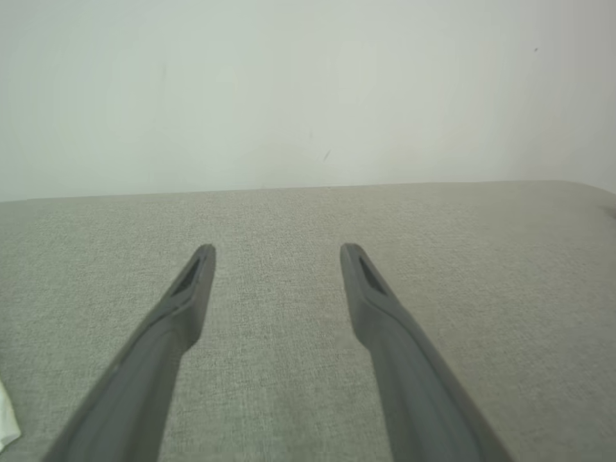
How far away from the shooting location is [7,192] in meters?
0.459

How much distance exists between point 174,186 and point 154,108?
132mm

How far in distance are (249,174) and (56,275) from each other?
38.8cm

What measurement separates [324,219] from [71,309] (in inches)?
9.39

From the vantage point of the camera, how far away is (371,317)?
0.282ft

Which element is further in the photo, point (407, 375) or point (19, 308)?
point (19, 308)

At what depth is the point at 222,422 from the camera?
14.9 cm

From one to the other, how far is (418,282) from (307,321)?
0.104m

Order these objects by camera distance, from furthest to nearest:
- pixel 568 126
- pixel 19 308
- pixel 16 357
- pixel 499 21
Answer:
pixel 568 126 > pixel 499 21 > pixel 19 308 > pixel 16 357

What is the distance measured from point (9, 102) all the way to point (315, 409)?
0.588 m

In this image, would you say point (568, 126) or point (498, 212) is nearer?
point (498, 212)

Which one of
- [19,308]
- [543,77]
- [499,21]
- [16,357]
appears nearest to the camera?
[16,357]

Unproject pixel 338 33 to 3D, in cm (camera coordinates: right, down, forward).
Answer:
(4.7, -31.2, 50.2)

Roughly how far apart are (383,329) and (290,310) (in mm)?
141

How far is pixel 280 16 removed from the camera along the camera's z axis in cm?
46.7

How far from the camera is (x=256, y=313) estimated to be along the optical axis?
0.210 m

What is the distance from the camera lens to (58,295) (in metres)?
0.201

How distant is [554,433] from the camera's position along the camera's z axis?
17.2cm

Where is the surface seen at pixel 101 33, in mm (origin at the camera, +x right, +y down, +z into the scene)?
(-291, -282, 408)

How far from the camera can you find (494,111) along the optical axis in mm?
649

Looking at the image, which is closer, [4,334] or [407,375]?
[407,375]

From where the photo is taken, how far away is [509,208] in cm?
41.5

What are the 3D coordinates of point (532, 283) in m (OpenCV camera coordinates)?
(0.189, 0.045, 0.275)
